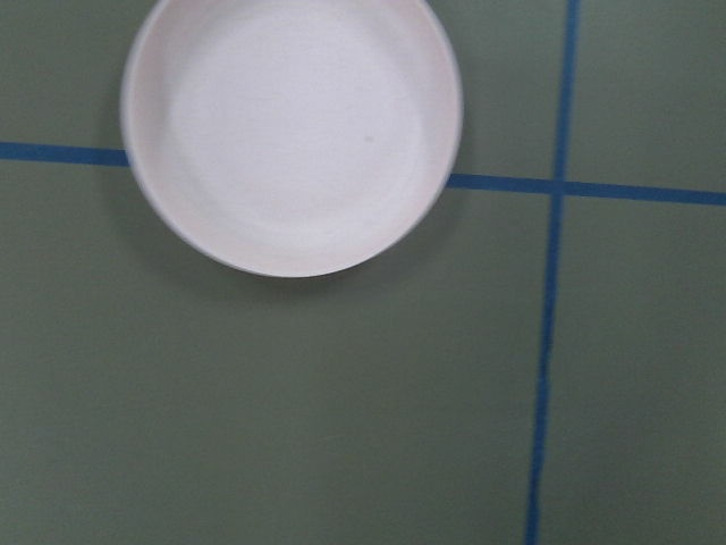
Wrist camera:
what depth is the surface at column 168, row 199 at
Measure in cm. Depth: 30.5 cm.
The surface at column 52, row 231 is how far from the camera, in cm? It's roughly 31.5 cm from the lens.
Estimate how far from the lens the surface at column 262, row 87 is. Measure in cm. I'd estimate 32.8 cm.
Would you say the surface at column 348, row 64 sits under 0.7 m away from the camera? Yes.
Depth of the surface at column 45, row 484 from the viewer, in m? The camera is 0.318 m from the surface at column 45, row 484.
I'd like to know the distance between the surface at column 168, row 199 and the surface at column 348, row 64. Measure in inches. Close to 5.6 in.
